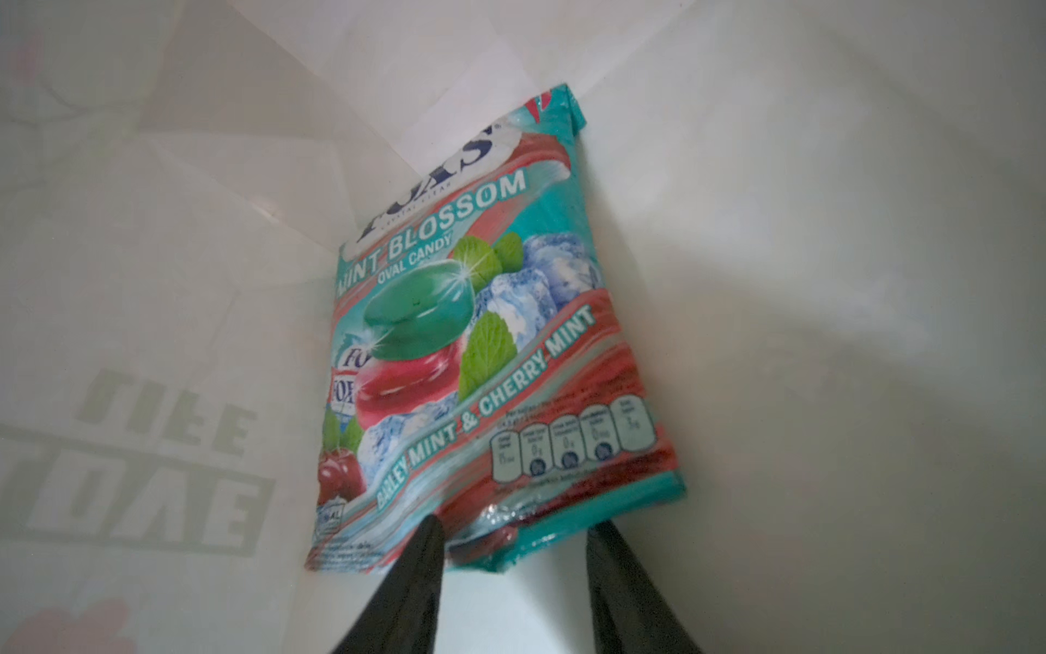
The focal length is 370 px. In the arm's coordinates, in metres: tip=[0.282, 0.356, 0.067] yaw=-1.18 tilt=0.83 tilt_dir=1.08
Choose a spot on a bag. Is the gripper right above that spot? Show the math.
Bag: at (488, 421)
Spot straight below the gripper: (517, 534)
Offset right in the picture ~ -0.013 m
Offset up in the picture ~ 0.027 m
Picture right, in the arm's axes = (cos(yaw), sin(yaw)) = (cos(-1.18), sin(-1.18)) = (0.381, -0.925)
Picture up, in the arm's axes = (-sin(yaw), cos(yaw)) = (0.925, 0.381)
Move = offset right * picture right + offset up * picture up = -0.013 * (0.381, -0.925) + 0.027 * (0.925, 0.381) = (0.020, 0.022) m
Target = tip + move = (0.282, 0.356) + (0.020, 0.022) = (0.302, 0.378) m
Length of the move = sqrt(0.020**2 + 0.022**2) = 0.030 m
Lined up (within 0.02 m)? 0.030 >= 0.02, so no
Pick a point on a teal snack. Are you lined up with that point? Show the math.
Teal snack: at (419, 314)
Spot straight below the gripper: (517, 534)
Offset right in the picture ~ -0.045 m
Offset up in the picture ~ 0.060 m
Picture right, in the arm's axes = (cos(yaw), sin(yaw)) = (cos(-1.18), sin(-1.18)) = (0.381, -0.925)
Picture up, in the arm's axes = (-sin(yaw), cos(yaw)) = (0.925, 0.381)
Move = offset right * picture right + offset up * picture up = -0.045 * (0.381, -0.925) + 0.060 * (0.925, 0.381) = (0.038, 0.064) m
Target = tip + move = (0.282, 0.356) + (0.038, 0.064) = (0.320, 0.420) m
Length of the move = sqrt(0.038**2 + 0.064**2) = 0.074 m
Lined up (within 0.02 m)? 0.074 >= 0.02, so no
